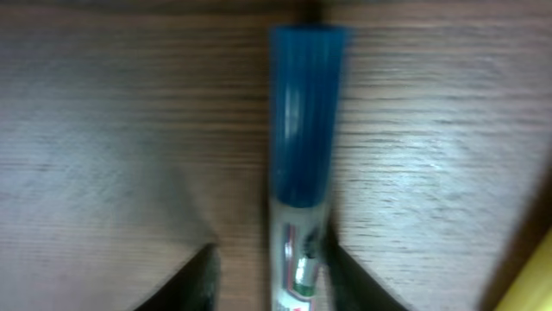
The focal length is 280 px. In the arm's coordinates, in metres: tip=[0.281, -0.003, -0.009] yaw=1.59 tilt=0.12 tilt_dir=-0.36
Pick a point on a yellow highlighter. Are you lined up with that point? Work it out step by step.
Yellow highlighter: pixel (528, 297)
Spot straight below the gripper: (272, 257)
Error right in the image ≈ 0.082 m
Error up in the image ≈ -0.006 m
Image right, in the arm's axes = (cos(yaw), sin(yaw)) = (cos(1.59), sin(1.59)) = (-0.019, 1.000)
Image up, in the arm's axes = (-sin(yaw), cos(yaw)) = (-1.000, -0.019)
Move = error right * image right + error up * image up = 0.082 * (-0.019, 1.000) + (-0.006) * (-1.000, -0.019) = (0.004, 0.082) m
New position = tip + move = (0.281, -0.003) + (0.004, 0.082) = (0.285, 0.079) m
Distance to move = sqrt(0.004^2 + 0.082^2) = 0.082 m
Lined up (within 0.02 m)? 0.082 >= 0.02, so no
